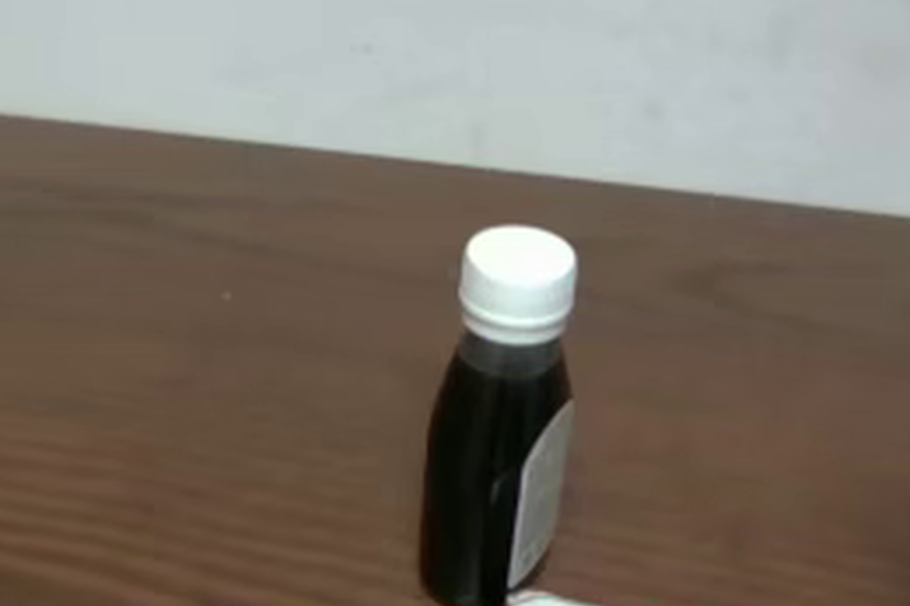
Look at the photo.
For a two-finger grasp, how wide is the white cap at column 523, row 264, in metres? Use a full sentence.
The width across the white cap at column 523, row 264 works out to 0.028 m.
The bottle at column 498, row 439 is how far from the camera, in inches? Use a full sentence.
The distance from the camera to the bottle at column 498, row 439 is 12.2 in.
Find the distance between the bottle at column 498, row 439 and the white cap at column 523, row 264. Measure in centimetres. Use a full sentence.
The Euclidean distance from the bottle at column 498, row 439 to the white cap at column 523, row 264 measures 5.0 cm.
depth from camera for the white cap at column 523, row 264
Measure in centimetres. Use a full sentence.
The range from the camera to the white cap at column 523, row 264 is 29.5 cm.
